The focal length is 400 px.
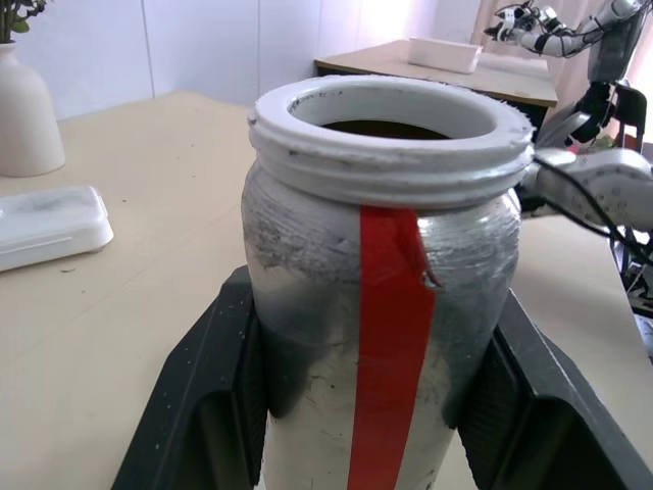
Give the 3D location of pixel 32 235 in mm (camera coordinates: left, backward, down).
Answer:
(222, -300, -8)

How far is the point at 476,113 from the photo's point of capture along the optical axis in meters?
0.066

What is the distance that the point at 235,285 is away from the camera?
7.6 cm

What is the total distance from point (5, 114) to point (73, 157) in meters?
0.076

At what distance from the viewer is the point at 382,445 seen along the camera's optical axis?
0.069 m

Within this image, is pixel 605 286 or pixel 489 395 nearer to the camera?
pixel 489 395

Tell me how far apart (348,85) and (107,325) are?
0.852ft

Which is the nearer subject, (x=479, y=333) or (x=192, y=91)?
(x=479, y=333)

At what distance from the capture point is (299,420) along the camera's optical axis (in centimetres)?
7.1

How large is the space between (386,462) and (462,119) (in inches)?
2.43

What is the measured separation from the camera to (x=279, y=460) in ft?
0.269

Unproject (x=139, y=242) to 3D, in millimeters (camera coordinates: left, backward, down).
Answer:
(163, -348, -3)

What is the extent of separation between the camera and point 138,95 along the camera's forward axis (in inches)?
28.26

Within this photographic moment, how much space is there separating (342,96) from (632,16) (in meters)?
1.018

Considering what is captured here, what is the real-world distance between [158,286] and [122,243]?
2.80 inches

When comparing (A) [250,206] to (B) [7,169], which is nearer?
(A) [250,206]

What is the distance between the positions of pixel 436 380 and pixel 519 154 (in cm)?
3.6

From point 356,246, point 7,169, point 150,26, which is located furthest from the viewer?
point 150,26

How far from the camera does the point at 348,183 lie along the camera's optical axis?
0.173 feet

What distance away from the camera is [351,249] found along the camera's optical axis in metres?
0.054

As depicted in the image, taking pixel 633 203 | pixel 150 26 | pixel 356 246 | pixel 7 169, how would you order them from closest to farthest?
pixel 356 246 < pixel 633 203 < pixel 7 169 < pixel 150 26

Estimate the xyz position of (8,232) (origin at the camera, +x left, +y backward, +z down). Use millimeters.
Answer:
(238, -297, -11)

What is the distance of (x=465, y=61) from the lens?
1.291 m
